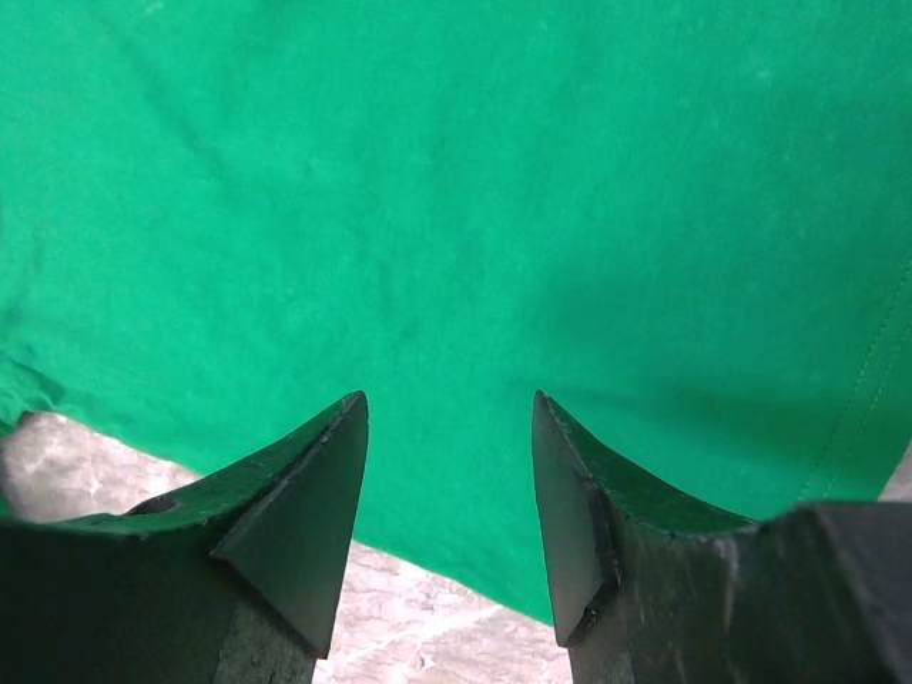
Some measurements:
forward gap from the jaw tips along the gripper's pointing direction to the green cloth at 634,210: 2.7 inches
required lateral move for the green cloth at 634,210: Right
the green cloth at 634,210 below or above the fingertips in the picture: Above
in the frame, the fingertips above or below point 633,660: Above
